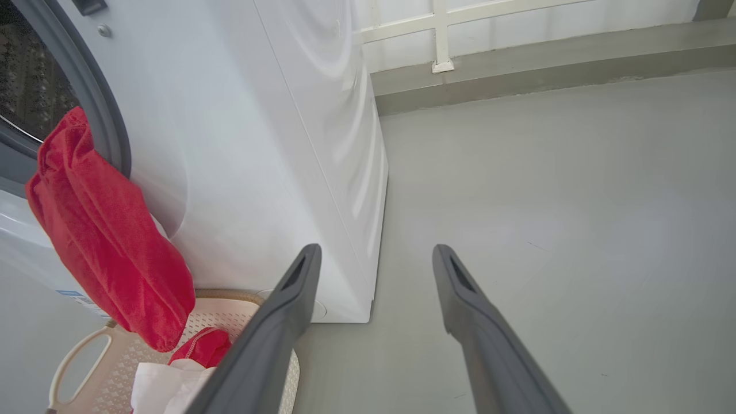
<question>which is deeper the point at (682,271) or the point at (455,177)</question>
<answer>The point at (455,177).</answer>
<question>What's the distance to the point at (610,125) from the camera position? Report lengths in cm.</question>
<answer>Approx. 56.3 centimetres.</answer>
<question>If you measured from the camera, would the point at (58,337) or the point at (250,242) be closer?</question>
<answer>The point at (250,242).</answer>
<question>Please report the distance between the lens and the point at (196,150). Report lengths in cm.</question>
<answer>Approx. 20.1 centimetres.</answer>
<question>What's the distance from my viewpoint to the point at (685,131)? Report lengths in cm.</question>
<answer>Approx. 50.1 centimetres.</answer>
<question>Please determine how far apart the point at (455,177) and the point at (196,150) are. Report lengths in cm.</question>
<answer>Approx. 47.7 centimetres.</answer>
